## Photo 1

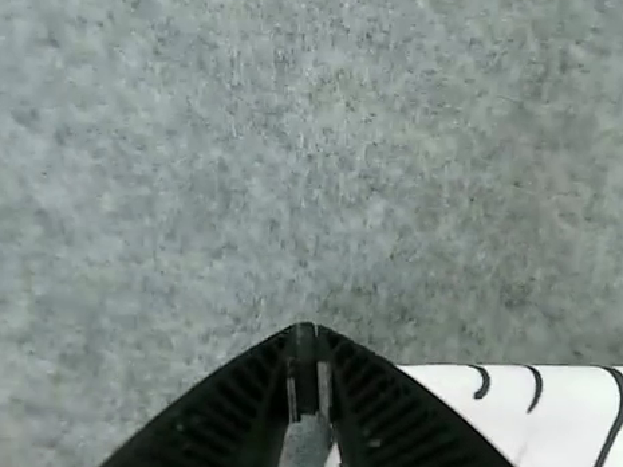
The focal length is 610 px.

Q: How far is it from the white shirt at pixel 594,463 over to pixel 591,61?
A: 120 mm
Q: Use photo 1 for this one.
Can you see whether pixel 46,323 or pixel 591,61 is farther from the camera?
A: pixel 591,61
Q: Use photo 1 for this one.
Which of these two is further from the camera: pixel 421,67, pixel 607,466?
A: pixel 421,67
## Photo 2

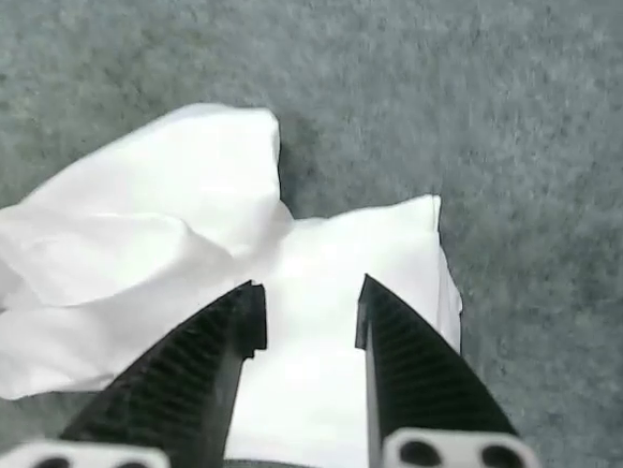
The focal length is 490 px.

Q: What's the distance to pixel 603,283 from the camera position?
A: 217 mm
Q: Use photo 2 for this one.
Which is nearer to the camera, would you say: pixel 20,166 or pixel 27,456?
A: pixel 27,456
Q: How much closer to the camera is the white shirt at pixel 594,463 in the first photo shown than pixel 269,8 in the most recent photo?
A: 87 mm
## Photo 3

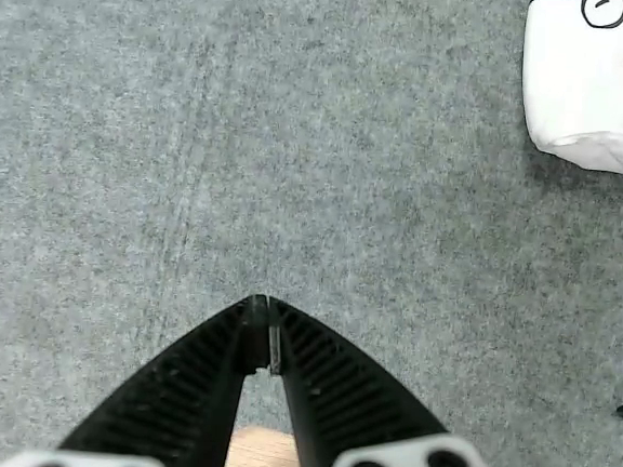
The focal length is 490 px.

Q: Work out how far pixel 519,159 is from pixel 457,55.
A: 67 mm
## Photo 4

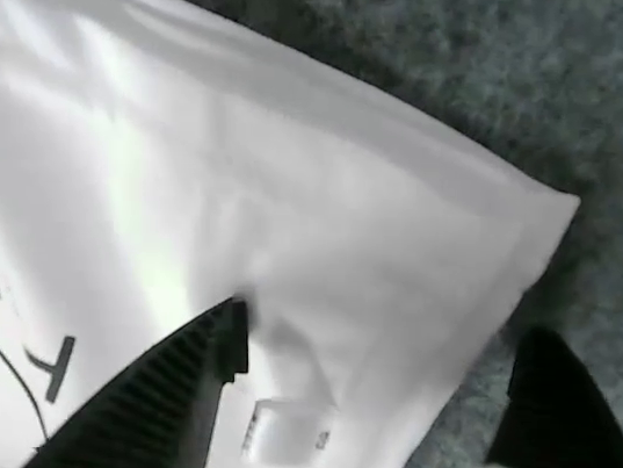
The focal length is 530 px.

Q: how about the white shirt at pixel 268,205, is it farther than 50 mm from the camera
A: yes
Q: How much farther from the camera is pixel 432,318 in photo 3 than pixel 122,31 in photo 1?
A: 110 mm
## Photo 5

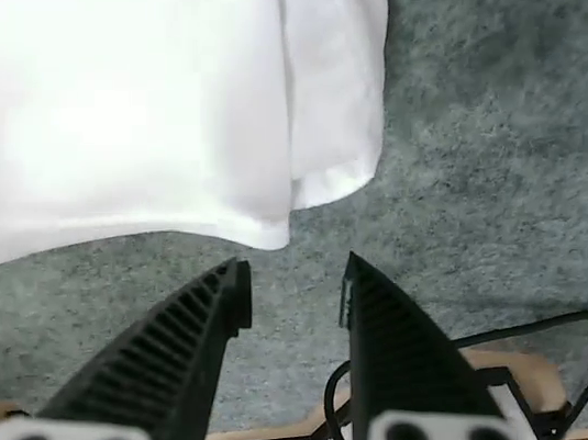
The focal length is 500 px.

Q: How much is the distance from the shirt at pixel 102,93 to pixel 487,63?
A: 106 mm
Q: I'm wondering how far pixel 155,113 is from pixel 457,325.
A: 154 mm
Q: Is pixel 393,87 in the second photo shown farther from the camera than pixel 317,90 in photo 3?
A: no
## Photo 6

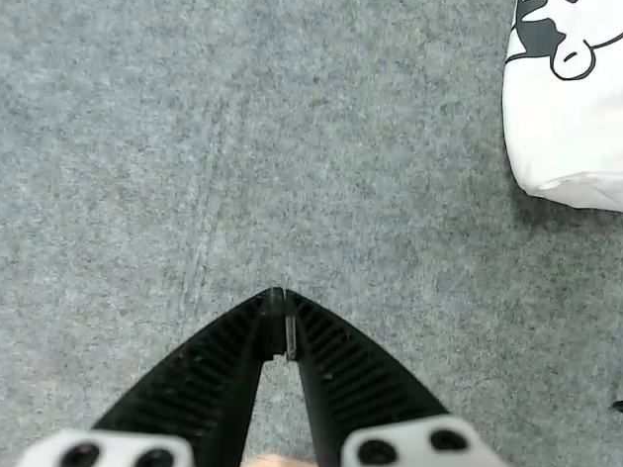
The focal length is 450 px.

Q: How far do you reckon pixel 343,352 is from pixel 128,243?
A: 210 mm
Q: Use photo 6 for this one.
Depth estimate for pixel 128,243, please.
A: 274 mm
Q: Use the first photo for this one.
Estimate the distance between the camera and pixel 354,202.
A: 171 mm
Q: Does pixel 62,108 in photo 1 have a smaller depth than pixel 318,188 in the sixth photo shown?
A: yes
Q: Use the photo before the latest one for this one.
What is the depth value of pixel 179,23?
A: 125 mm
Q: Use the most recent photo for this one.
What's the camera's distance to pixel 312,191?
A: 274 mm
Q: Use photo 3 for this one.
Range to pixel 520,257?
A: 277 mm
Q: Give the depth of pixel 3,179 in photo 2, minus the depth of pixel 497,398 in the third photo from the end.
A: 108 mm
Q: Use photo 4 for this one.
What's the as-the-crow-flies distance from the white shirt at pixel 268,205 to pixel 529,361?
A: 63 mm
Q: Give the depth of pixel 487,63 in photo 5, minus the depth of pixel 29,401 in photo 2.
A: -93 mm
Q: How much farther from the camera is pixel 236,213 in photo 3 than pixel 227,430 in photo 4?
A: 122 mm
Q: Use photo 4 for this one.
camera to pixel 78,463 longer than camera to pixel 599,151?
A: no
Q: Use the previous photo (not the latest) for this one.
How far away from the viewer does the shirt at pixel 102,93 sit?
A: 136 mm
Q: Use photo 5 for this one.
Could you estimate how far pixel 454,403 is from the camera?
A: 86 mm
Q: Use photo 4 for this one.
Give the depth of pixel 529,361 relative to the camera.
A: 104 mm
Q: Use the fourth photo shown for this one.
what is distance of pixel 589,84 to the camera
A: 99 mm
